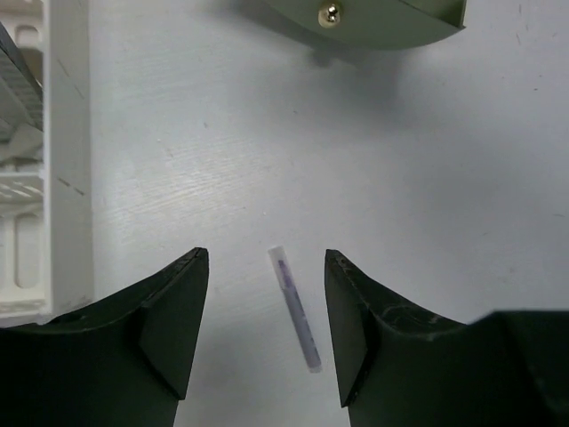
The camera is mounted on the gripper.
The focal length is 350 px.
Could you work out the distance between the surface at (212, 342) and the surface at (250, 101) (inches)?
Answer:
8.8 inches.
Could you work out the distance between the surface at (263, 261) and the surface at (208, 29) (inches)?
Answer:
9.1 inches.
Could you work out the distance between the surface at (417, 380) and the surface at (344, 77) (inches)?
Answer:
14.2 inches.
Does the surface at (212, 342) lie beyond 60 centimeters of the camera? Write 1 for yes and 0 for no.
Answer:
0
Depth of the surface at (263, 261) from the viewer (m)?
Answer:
0.321 meters.
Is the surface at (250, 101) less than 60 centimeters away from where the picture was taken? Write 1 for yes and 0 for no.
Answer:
1
